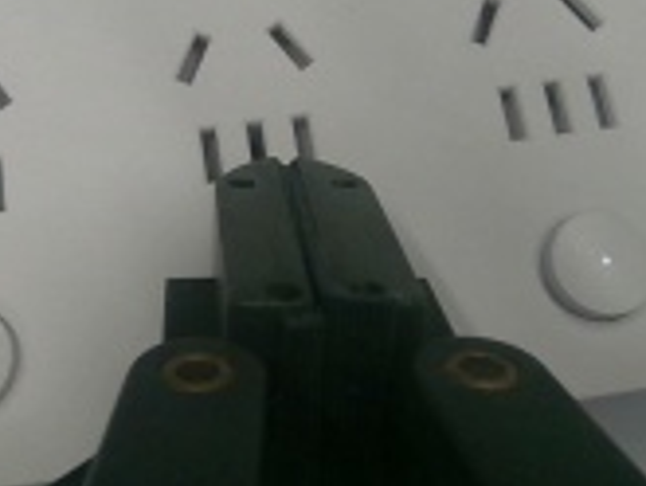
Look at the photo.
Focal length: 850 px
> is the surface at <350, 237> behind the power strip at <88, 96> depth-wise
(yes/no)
no
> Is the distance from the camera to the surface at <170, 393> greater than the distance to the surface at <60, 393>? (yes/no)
no
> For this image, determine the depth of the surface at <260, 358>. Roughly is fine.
around 3 inches
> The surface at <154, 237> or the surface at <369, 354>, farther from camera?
the surface at <154, 237>
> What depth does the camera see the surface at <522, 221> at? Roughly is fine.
around 5 inches
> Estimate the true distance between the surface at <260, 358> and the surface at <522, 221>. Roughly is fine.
around 2 inches
